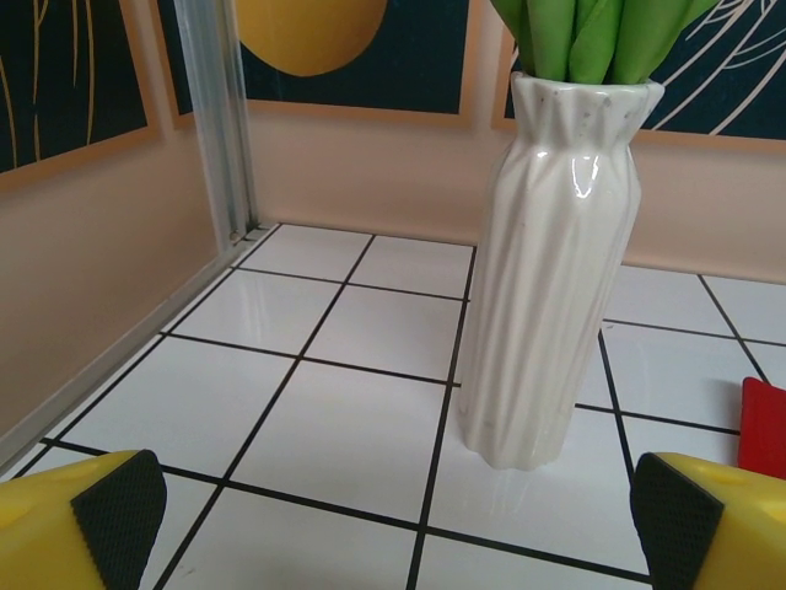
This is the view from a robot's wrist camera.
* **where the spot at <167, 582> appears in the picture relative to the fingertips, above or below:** below
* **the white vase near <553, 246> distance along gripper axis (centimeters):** 10
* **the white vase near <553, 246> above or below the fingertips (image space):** above
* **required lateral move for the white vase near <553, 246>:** right
